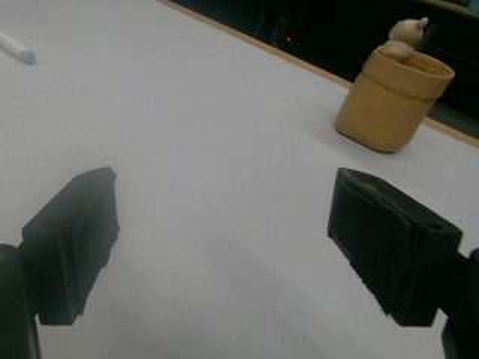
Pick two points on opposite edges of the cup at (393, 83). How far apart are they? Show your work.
True size: about 6.9 cm
Edge pixels: (364, 63), (430, 109)
Size in the image = sqrt((430 - 364)^2 + (109 - 63)^2) = 80 px
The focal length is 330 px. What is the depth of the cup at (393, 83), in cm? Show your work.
Depth = focal length * true size / size in the image = 330 * 6.9 / 80 = 28.5 cm
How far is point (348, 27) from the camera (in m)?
1.505
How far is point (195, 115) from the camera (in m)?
0.289
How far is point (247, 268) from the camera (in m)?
0.174
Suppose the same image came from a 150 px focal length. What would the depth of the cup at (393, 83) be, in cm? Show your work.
Depth = focal length * true size / size in the image = 150 * 6.9 / 80 = 12.9 cm
